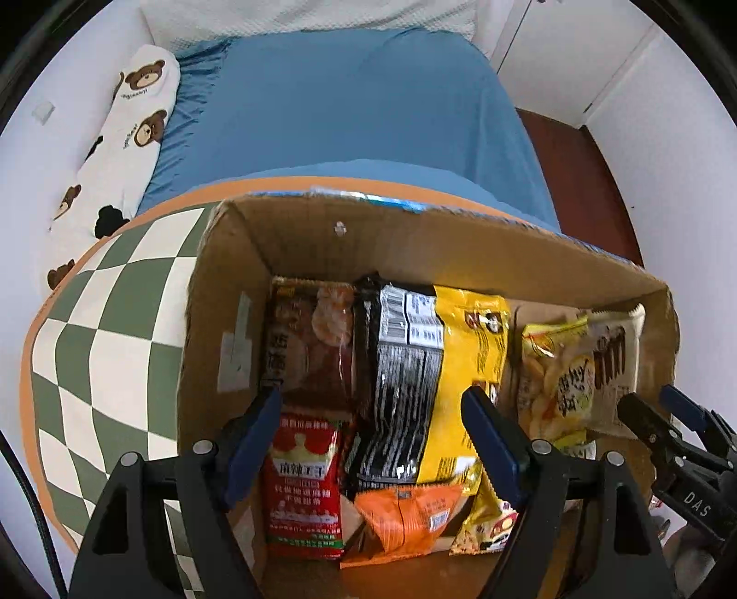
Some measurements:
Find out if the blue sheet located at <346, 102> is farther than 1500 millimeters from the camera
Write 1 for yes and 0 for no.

0

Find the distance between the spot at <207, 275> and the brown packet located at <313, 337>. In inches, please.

3.5 inches

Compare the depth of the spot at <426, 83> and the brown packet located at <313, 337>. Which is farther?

the spot at <426, 83>

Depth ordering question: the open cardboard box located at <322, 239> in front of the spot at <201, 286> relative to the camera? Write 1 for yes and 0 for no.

0

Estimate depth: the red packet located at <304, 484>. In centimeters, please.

16.4 centimeters

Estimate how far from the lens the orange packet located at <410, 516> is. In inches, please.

5.5 inches

